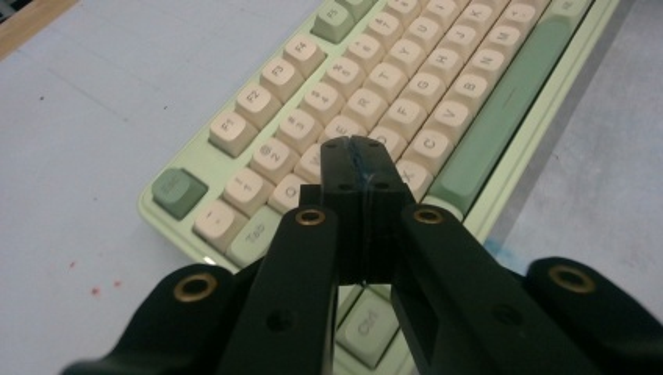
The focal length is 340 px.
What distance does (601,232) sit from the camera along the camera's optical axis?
0.151m

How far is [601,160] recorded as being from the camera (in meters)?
0.165

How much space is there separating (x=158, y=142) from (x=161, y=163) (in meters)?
0.016

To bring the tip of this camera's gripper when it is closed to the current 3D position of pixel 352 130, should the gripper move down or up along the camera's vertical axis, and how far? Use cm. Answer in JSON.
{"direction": "up", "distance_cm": 2.2}

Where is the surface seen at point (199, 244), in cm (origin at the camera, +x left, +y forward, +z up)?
(5.7, 14.7, -2.4)

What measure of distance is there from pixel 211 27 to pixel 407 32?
15.7 centimetres

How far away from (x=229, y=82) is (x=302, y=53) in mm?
76

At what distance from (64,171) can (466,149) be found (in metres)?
0.238

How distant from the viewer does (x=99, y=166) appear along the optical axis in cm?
21.2

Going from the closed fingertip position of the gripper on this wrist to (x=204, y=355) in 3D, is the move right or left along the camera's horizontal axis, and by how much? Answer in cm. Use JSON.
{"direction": "left", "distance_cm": 2.4}

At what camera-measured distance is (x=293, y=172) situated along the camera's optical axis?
156 millimetres

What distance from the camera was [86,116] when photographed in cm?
23.3

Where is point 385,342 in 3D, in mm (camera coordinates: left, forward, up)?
(-19, 122, -56)

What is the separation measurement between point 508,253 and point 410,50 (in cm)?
11.0

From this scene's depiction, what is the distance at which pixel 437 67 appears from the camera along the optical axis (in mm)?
167

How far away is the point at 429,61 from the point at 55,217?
0.749 ft

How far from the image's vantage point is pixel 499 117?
152 millimetres

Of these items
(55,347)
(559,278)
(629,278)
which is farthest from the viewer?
(55,347)

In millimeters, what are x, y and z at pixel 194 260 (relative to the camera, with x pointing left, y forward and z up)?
(59, 145, -31)

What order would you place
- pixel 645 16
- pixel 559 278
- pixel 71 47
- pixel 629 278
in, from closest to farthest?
pixel 559 278 → pixel 629 278 → pixel 645 16 → pixel 71 47

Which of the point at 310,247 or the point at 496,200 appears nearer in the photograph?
the point at 310,247

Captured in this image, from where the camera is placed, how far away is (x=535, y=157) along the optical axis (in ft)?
0.561

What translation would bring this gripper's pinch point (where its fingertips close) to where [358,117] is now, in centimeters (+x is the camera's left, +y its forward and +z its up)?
(-0.8, 5.3, 2.9)

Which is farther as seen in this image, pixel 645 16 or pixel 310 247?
pixel 645 16

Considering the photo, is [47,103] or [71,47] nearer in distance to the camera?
[47,103]

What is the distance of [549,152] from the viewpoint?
0.171 m

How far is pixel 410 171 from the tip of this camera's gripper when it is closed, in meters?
0.047
